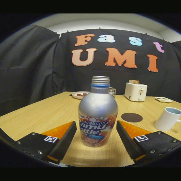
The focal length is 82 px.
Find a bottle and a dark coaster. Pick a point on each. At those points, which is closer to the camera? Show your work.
Bottle: pixel (97, 113), depth ≈ 11.4 cm
Dark coaster: pixel (131, 117), depth ≈ 30.9 cm
Comparison: 11.4 < 30.9
Closer: bottle
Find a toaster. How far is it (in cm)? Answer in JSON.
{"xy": [135, 91], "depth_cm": 52.9}
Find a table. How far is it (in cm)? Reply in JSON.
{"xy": [43, 113], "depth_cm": 31.0}
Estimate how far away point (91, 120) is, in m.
0.118
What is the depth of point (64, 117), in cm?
29.8
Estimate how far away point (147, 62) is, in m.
0.727
